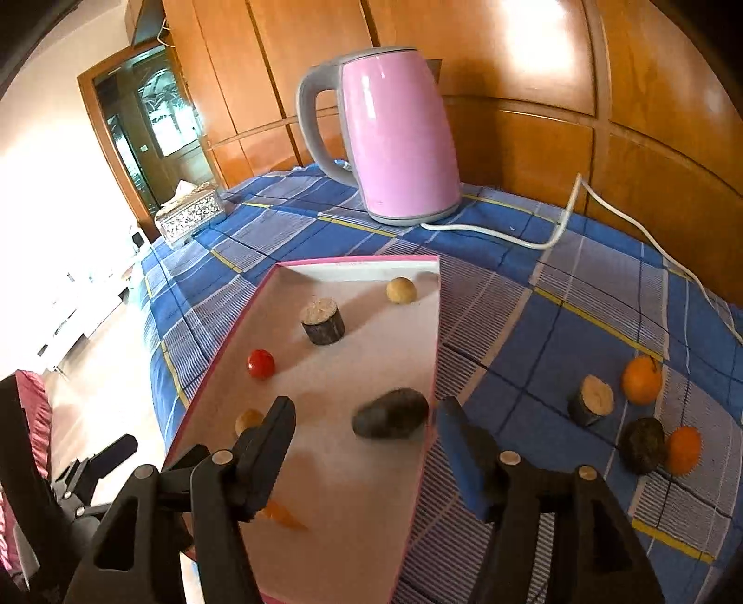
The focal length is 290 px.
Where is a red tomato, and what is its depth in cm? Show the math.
Location: (261, 365)
Edge pixels: (260, 349), (260, 379)
Size in pixels = 379 - 349 = 30 px
True size ≈ 2.5 cm
Distance = focal length × true size / size in pixels = 290 × 2.5 / 30 = 24.2 cm
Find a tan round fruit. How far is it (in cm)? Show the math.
Location: (400, 290)
Edge pixels: (386, 290), (416, 290)
Size in pixels = 416 - 386 = 30 px
True size ≈ 2.7 cm
Distance = focal length × true size / size in pixels = 290 × 2.7 / 30 = 26.1 cm
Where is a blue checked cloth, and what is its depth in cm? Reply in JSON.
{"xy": [530, 321], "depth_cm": 22.0}
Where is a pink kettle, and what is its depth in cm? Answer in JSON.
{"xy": [395, 133], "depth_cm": 27.1}
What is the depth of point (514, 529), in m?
0.046
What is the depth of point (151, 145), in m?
2.427
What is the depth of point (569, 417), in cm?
16.1
